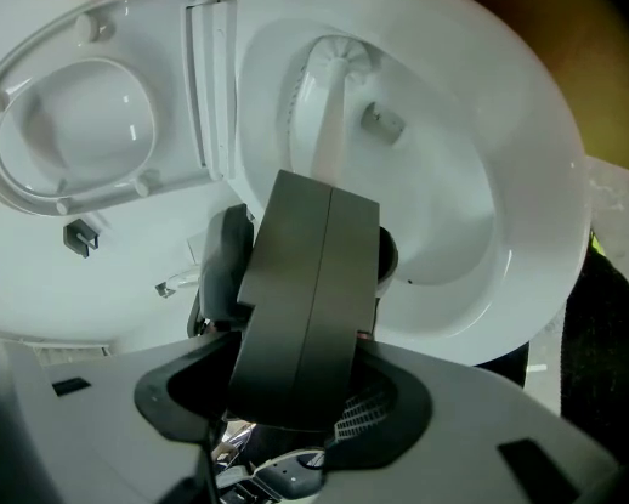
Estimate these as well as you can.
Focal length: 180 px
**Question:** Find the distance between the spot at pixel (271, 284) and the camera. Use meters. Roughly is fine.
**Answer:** About 0.09 m.

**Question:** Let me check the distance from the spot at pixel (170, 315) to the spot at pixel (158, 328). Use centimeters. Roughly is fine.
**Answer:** Just about 30 cm.

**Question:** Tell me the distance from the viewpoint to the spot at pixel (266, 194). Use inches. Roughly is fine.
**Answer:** 13 in.

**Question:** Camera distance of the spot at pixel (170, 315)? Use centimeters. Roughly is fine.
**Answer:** It's 221 cm away.

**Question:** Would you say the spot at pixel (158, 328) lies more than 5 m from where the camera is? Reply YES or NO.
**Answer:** NO

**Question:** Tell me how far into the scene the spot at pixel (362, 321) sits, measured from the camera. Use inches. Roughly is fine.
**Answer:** The camera is 4 in from the spot at pixel (362, 321).

